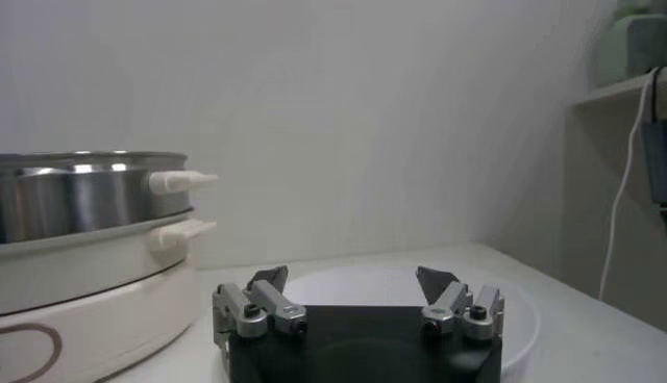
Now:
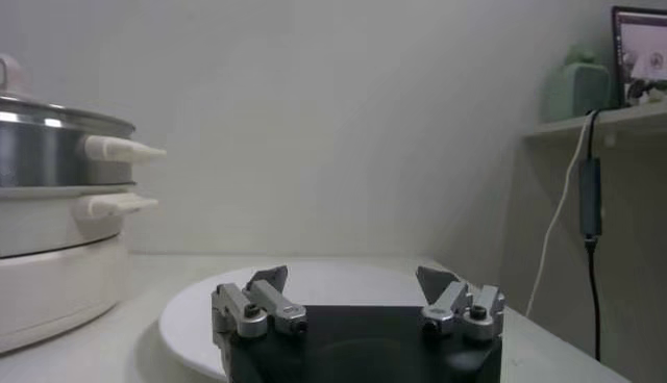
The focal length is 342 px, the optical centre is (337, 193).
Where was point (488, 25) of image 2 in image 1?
out of view
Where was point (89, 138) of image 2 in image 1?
[151, 176]
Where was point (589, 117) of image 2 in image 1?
[650, 75]
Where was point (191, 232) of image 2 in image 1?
[246, 245]
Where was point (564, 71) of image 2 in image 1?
[614, 27]
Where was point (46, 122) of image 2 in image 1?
[114, 168]
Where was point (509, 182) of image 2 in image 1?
[562, 157]
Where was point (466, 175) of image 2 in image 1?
[514, 155]
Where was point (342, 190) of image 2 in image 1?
[386, 188]
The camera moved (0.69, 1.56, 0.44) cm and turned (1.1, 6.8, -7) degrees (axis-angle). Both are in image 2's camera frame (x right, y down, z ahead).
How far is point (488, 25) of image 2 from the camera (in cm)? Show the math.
Same point in image 1: out of view, so can't triangulate
Depth by eye ≈ 75.7 cm
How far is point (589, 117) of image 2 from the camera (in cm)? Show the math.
Same point in image 1: (650, 75)
Lens distortion: small
Corrected for the turn = (650, 75) rotated by (-1.1, -6.8, 7) degrees = (591, 126)
Parallax in y = 126 - 117 = 9 px, too small to triangulate
Depth by eye ≈ 58.3 cm
